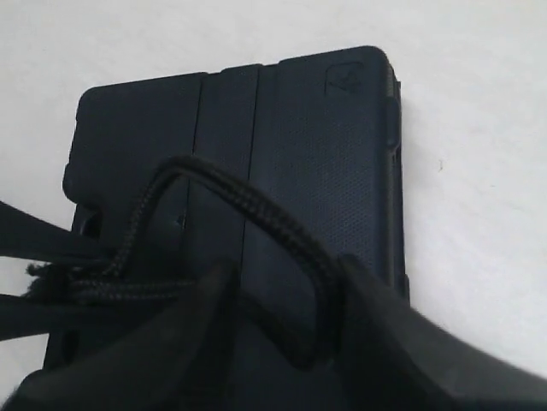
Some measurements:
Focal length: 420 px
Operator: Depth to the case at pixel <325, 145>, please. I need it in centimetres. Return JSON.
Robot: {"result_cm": 21.0}
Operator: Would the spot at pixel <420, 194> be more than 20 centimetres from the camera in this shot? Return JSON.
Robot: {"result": true}
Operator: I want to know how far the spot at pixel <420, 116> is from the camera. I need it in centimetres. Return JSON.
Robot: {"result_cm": 26.4}
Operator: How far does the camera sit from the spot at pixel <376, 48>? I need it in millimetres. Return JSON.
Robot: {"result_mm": 220}
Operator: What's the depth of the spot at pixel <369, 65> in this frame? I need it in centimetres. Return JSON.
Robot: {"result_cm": 21.8}
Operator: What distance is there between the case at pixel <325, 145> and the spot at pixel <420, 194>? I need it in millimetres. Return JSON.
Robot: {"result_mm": 78}
